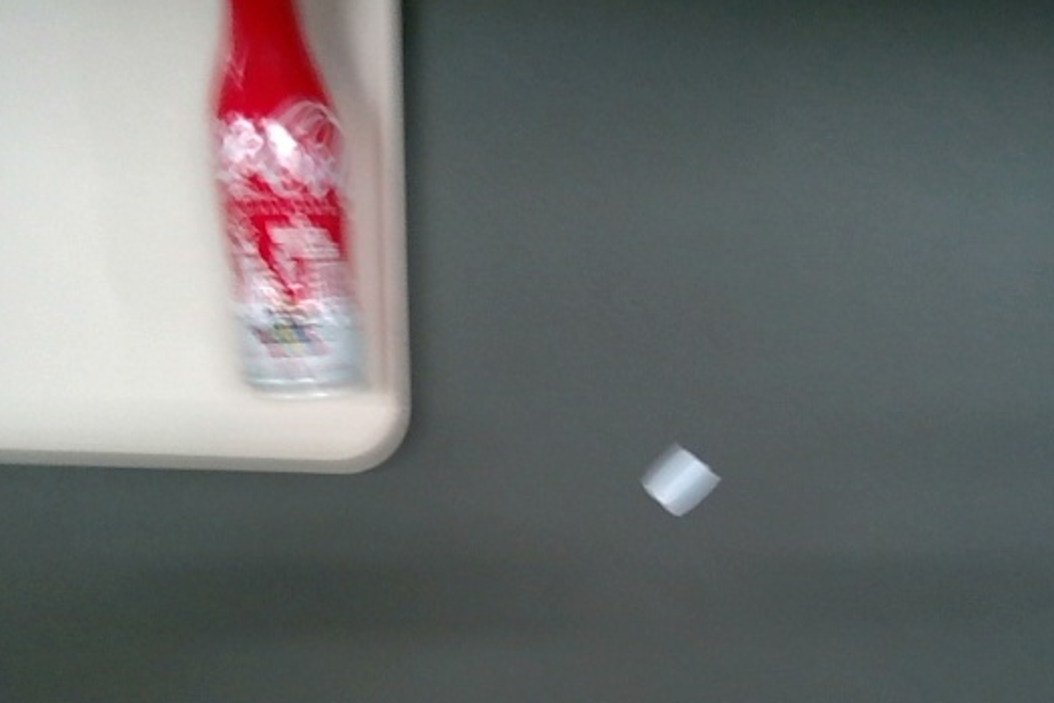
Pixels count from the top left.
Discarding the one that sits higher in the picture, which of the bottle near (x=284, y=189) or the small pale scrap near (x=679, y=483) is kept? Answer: the small pale scrap
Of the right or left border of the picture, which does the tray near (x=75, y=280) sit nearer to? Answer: left
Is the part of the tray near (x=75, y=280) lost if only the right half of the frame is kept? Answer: yes
